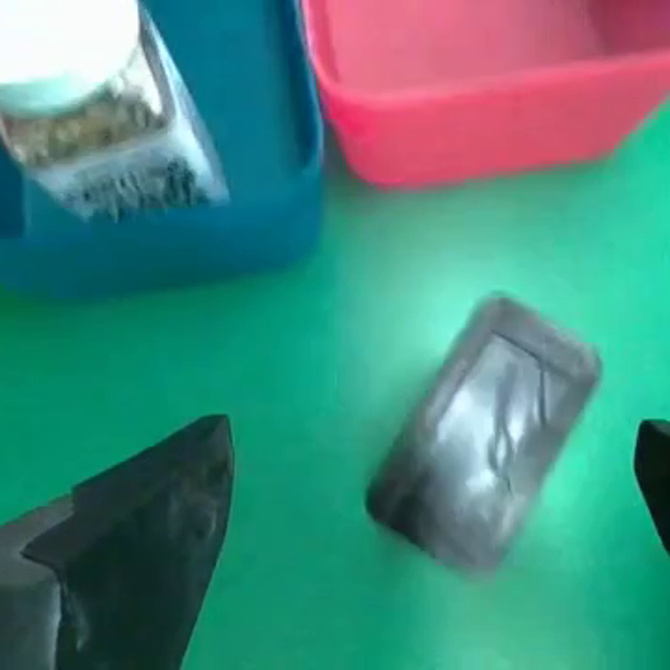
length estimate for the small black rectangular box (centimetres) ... 5.6
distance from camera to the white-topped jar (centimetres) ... 12.7
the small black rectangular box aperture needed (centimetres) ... 3.1
